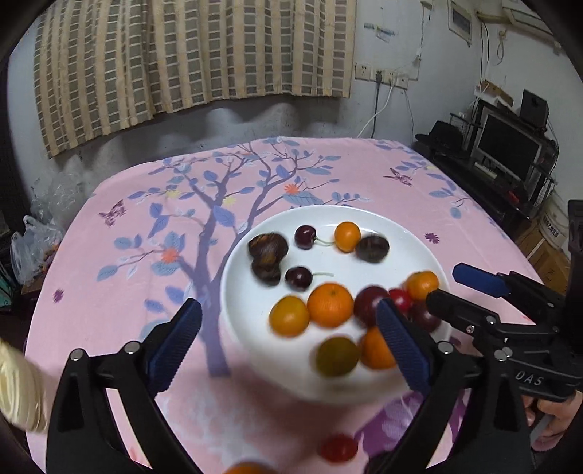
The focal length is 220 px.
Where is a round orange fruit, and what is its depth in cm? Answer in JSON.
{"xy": [331, 303], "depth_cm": 19.6}
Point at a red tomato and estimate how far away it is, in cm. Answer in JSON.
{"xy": [399, 296], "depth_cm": 20.6}
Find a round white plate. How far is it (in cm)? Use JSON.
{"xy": [284, 361], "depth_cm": 18.2}
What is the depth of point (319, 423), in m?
0.146
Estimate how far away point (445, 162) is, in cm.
92.2
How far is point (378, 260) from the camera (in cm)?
27.0
